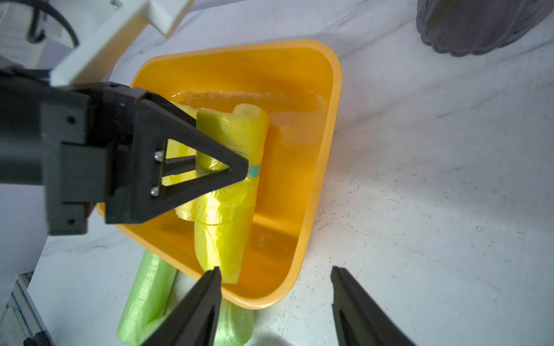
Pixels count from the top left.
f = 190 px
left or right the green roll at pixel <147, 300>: left
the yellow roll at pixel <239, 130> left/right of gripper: left
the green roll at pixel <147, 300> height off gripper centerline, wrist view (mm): 174 down
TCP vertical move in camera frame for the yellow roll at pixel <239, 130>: up
